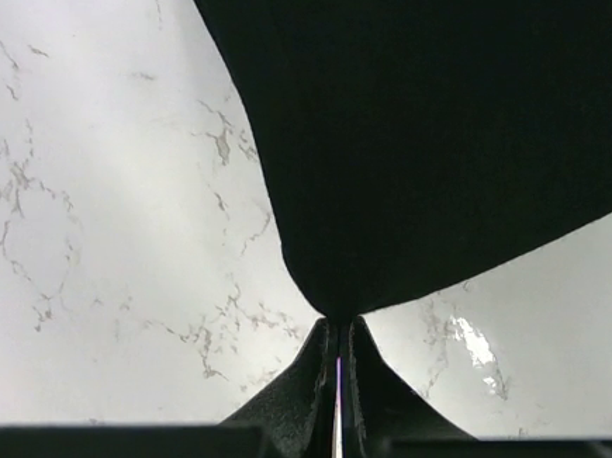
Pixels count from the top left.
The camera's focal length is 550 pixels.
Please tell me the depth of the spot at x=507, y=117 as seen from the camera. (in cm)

18.7 centimetres

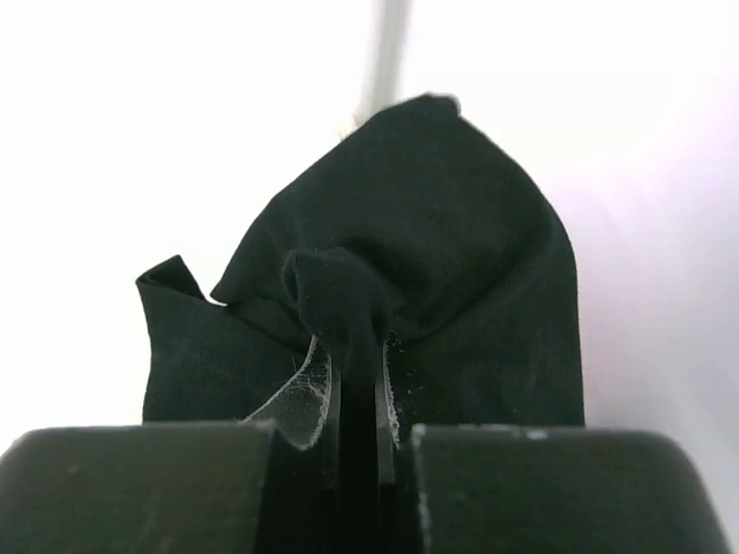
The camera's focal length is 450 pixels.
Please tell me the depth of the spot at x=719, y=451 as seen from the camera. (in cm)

24.7 centimetres

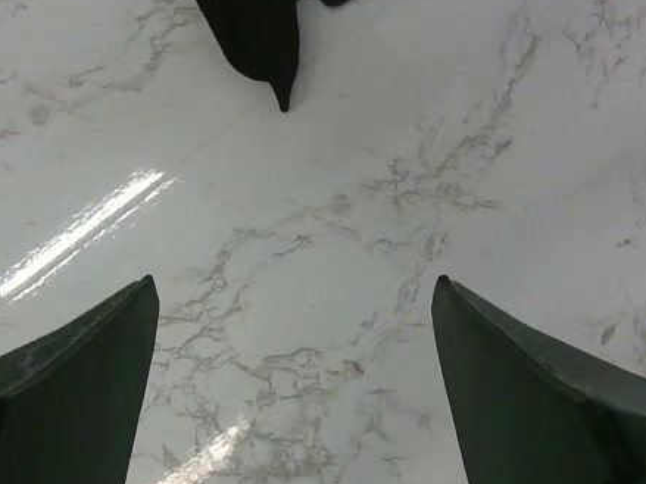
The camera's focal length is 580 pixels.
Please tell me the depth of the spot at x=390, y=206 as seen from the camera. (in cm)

34.7 centimetres

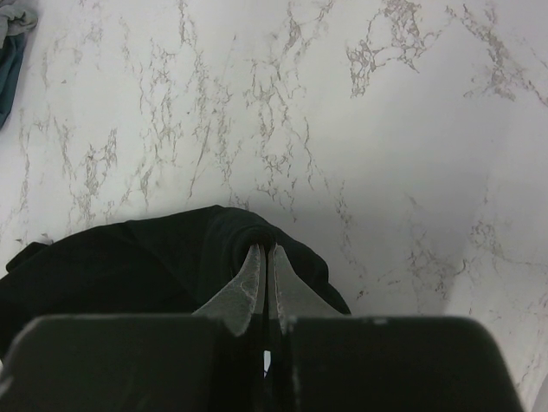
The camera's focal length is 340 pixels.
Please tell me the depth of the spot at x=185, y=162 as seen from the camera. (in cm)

37.7 centimetres

